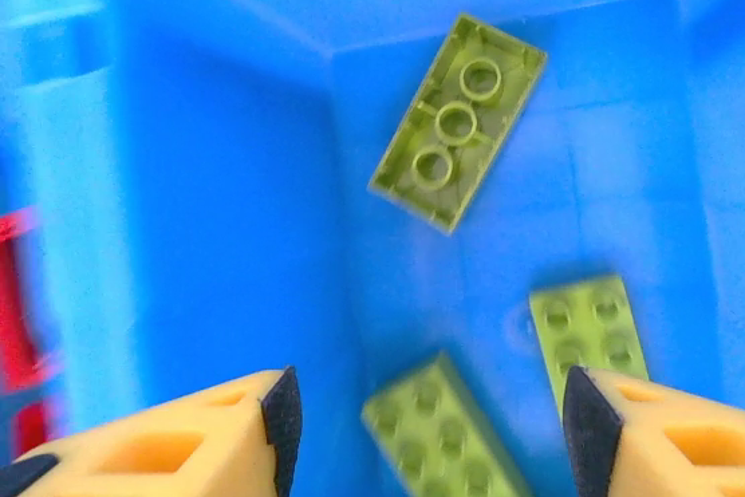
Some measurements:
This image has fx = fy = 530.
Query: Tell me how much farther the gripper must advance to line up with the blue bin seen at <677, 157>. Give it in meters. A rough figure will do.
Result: 0.10
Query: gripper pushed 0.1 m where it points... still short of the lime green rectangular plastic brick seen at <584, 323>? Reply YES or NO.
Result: NO.
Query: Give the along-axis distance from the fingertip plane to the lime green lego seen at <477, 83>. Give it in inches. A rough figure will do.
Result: 4
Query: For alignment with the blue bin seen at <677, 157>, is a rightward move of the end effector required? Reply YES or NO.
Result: YES.
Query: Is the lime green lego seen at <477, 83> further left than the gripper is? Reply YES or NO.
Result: NO.
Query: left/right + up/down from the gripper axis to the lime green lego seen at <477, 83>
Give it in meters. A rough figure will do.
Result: 0.02 right, 0.03 up
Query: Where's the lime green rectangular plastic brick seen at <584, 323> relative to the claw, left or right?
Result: right
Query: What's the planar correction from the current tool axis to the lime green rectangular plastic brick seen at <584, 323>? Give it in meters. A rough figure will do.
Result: 0.05 right, 0.04 down
